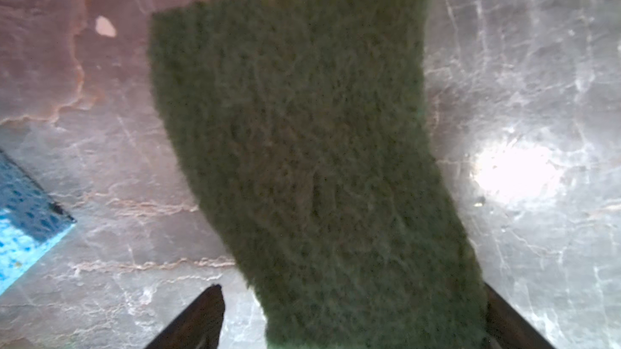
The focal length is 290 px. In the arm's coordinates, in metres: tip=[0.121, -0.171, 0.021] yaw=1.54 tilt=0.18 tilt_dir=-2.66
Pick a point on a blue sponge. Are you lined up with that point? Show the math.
Blue sponge: pixel (5, 222)
Going straight down, the gripper lands at: (350, 267)
Gap right in the image ≈ -0.119 m
Gap up in the image ≈ 0.020 m
Image right, in the arm's axes = (cos(yaw), sin(yaw)) = (cos(1.54), sin(1.54)) = (0.031, 1.000)
Image up, in the arm's axes = (-sin(yaw), cos(yaw)) = (-1.000, 0.031)
Move = gap right × image right + gap up × image up = -0.119 × (0.031, 1.000) + 0.020 × (-1.000, 0.031) = (-0.024, -0.118) m
Target = tip + move = (0.121, -0.171) + (-0.024, -0.118) = (0.097, -0.289) m
Distance to move = √((-0.024)² + (-0.118)²) = 0.120 m
Lined up (within 0.02 m)? 0.120 ≥ 0.02, so no
